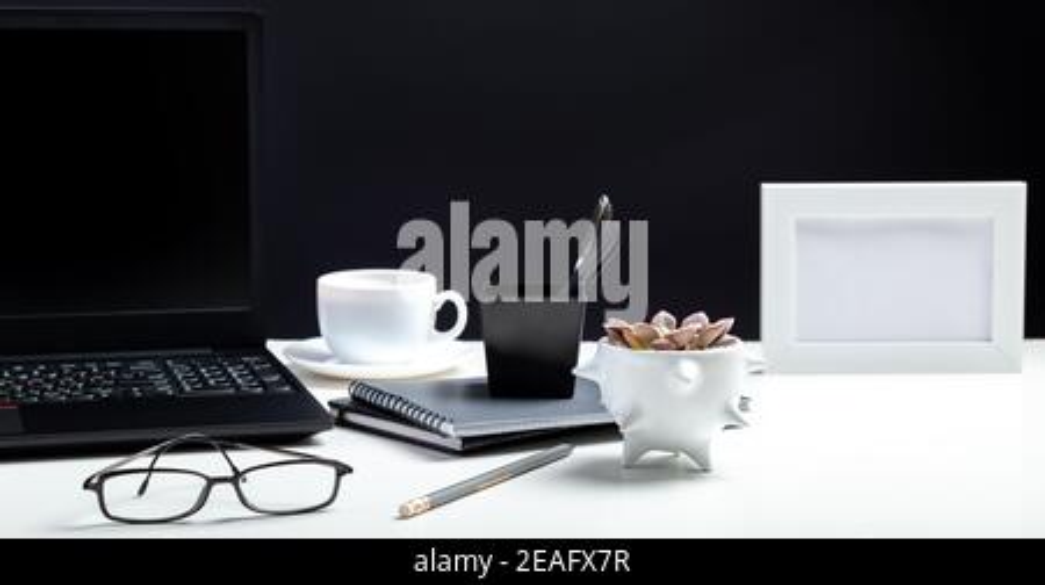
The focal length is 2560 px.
[INFO] true distance the white ceramic planter near 669,398 to the eyeglasses near 196,486 (metres): 0.3
[INFO] true distance the stacked notebook near 465,412 to the white coffee cup near 384,314 (metres): 0.2
[INFO] true distance the white saucer near 375,372 to the surface at 428,126 (metres): 0.3
[INFO] true distance the surface at 10,198 to the surface at 384,472 (metres): 0.4
[INFO] measured depth of the white saucer near 375,372 (metres): 1.8
[INFO] camera depth of the white coffee cup near 384,314 (metres): 1.8
